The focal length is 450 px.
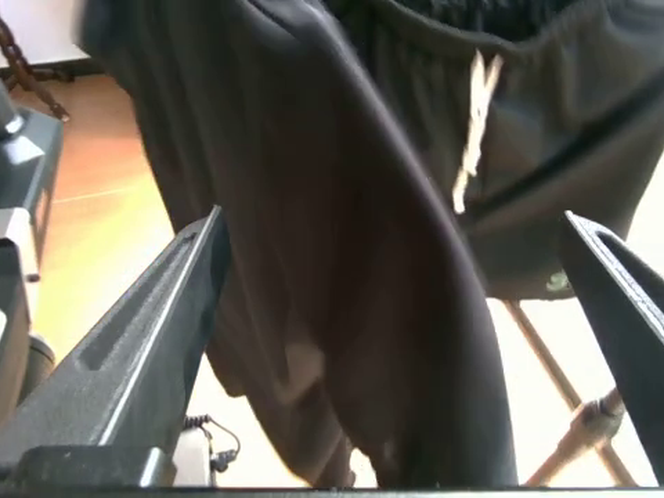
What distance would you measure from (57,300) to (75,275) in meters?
0.110

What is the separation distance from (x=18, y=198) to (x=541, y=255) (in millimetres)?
676

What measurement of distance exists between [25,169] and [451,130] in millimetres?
534

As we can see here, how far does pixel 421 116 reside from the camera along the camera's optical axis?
18.13 inches

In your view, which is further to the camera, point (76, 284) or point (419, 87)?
point (76, 284)

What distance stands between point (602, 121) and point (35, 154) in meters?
0.702

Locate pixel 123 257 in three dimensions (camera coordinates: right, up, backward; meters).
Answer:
(-0.749, -0.033, -1.660)

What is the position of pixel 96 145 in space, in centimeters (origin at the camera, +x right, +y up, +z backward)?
(-110.5, 48.5, -216.4)

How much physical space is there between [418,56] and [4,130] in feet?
1.797

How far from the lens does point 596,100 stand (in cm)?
44.0

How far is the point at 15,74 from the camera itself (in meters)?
2.443

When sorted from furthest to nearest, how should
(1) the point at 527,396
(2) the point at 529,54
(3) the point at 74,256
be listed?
(3) the point at 74,256
(1) the point at 527,396
(2) the point at 529,54

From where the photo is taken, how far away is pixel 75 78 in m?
2.695

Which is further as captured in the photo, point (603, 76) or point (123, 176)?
point (123, 176)

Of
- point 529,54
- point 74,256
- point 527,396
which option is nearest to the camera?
point 529,54

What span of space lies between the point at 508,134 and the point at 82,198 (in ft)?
6.161

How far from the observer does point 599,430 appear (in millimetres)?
349

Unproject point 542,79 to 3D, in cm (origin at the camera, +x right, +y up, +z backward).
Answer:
(20.5, 16.4, -42.0)

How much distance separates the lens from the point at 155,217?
1.792m

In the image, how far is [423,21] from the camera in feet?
1.309

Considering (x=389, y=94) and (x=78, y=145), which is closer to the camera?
(x=389, y=94)

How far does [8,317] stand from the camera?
0.476 metres

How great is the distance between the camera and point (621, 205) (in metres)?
0.534
